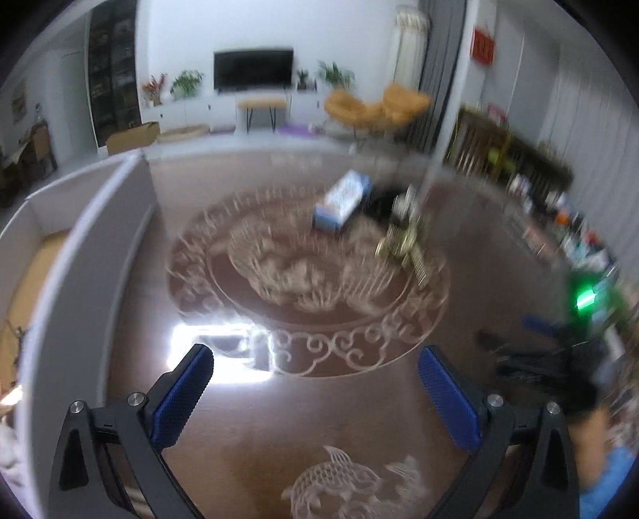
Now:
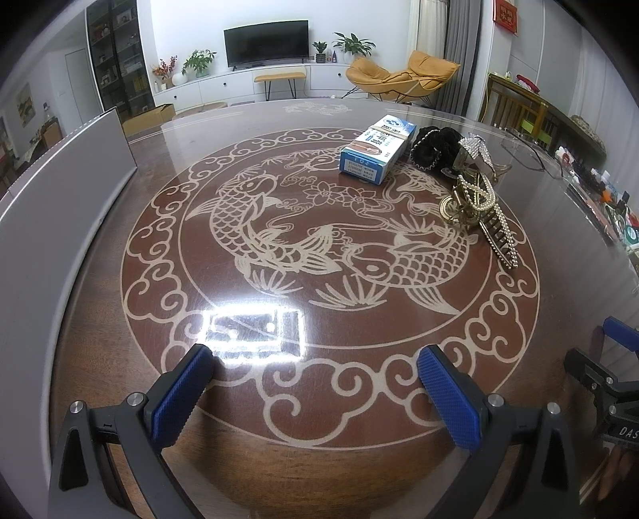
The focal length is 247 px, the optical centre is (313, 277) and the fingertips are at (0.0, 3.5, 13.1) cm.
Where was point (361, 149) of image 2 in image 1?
[326, 207]
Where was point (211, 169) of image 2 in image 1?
[222, 215]
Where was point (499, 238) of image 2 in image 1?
[417, 268]
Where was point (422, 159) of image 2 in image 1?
[369, 213]
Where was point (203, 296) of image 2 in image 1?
[233, 302]
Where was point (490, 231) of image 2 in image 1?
[410, 263]
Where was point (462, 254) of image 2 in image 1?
[387, 278]
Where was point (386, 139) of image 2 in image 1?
[345, 198]
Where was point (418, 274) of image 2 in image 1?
[356, 290]
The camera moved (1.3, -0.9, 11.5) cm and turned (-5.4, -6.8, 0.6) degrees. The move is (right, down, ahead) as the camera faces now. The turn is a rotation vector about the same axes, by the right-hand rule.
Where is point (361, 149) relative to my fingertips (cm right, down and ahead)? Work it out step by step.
Match in image 1: (326, 207)
Lens distortion: too large to triangulate
Depth ≈ 19.6 cm
Right of the camera ≈ 4.3 cm
Down from the camera ≈ -11.4 cm
From the fingertips = (right, down, depth) − fingertips = (4.3, -11.4, 19.6) − (0.0, 3.5, 13.1) = (4.3, -14.9, 6.5) cm
Between the fingers? no
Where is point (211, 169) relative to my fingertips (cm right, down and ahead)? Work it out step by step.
Match in image 1: (222, 215)
Lens distortion: too large to triangulate
Depth ≈ 22.9 cm
Right of the camera ≈ -10.8 cm
Down from the camera ≈ -11.5 cm
From the fingertips = (right, down, depth) − fingertips = (-10.8, -11.5, 22.9) − (0.0, 3.5, 13.1) = (-10.8, -15.0, 9.8) cm
Between the fingers? no
